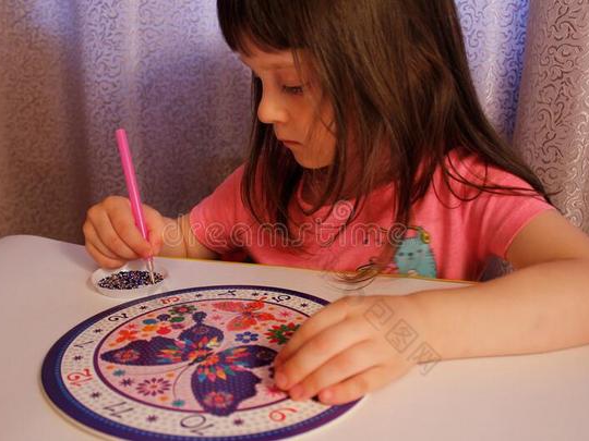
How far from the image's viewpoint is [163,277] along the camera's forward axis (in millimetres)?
667

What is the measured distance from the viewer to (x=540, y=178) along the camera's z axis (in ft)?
3.26

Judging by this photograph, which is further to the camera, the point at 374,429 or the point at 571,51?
the point at 571,51

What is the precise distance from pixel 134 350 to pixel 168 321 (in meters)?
0.06

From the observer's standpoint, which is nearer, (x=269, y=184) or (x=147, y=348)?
(x=147, y=348)

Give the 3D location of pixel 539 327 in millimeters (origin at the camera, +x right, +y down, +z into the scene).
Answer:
(202, 88, 497)

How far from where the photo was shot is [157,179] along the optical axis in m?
1.24

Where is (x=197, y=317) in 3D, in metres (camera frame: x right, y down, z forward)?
(-0.09, 0.09, 0.55)

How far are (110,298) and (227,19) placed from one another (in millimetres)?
346

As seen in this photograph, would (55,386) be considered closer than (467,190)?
Yes

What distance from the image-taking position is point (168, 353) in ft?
1.59

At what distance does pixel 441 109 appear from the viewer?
0.76m

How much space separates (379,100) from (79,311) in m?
0.40

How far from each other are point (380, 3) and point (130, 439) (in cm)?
52

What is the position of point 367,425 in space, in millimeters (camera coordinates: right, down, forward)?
(48, 136, 397)

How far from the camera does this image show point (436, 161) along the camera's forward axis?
781mm

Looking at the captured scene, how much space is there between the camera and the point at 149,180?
1237 mm

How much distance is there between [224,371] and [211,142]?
81cm

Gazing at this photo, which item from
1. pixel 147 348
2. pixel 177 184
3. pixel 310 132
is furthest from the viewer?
pixel 177 184

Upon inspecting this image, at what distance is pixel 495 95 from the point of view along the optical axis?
1019mm

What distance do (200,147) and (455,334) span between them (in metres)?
0.83

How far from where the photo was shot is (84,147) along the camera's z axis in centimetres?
130

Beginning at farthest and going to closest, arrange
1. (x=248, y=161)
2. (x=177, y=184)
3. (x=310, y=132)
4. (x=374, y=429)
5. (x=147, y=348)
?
1. (x=177, y=184)
2. (x=248, y=161)
3. (x=310, y=132)
4. (x=147, y=348)
5. (x=374, y=429)
